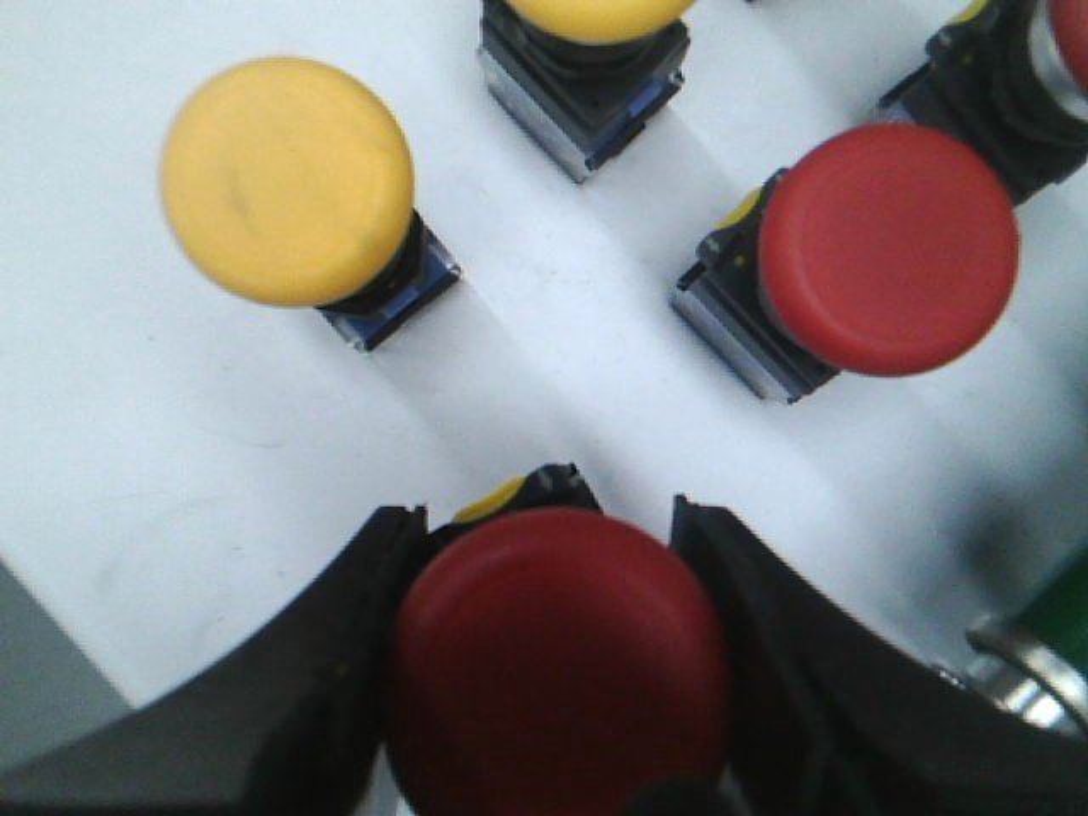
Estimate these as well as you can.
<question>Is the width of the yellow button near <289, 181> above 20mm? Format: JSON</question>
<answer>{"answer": true}</answer>
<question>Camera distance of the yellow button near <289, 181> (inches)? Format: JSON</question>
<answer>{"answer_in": 5.0}</answer>
